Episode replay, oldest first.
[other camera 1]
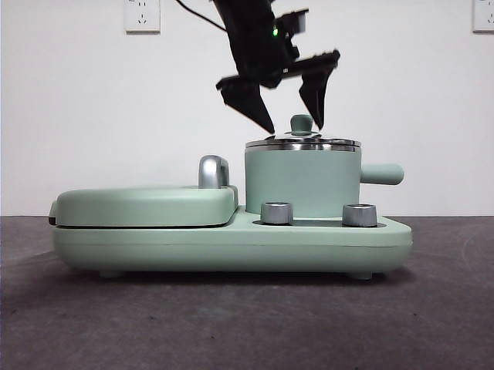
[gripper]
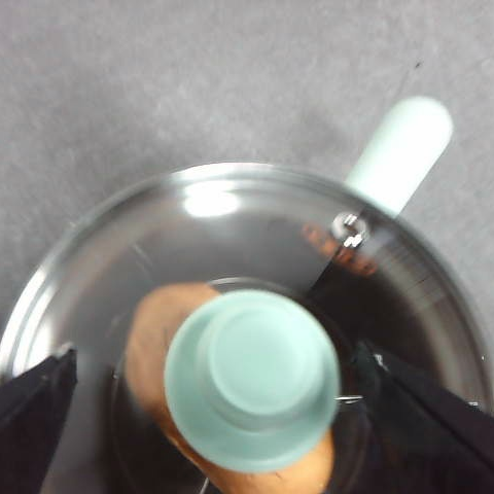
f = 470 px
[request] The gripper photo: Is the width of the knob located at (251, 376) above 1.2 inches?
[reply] yes
